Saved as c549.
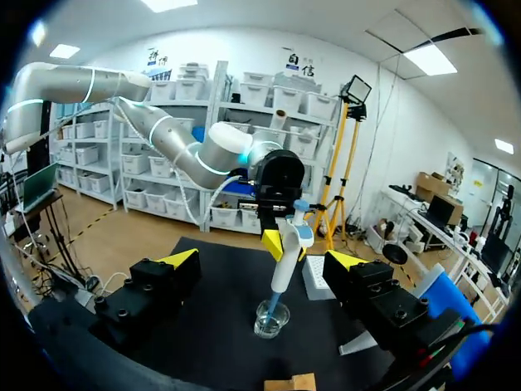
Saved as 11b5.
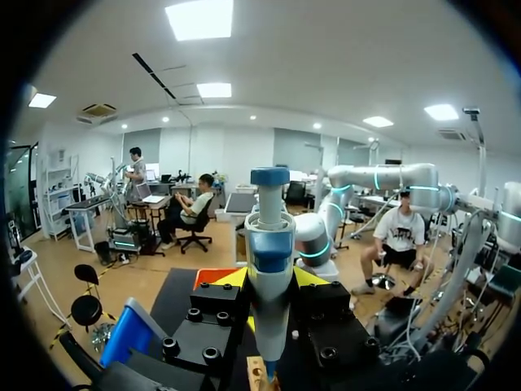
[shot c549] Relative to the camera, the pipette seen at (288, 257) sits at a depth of 0.21 meters.
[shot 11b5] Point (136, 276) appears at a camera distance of 1.49 meters.
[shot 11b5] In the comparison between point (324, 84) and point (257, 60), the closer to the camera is point (257, 60).
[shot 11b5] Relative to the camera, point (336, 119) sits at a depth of 3.80 meters.
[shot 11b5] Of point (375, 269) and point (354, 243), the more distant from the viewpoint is point (354, 243).
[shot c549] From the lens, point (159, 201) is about 1.73 meters away.
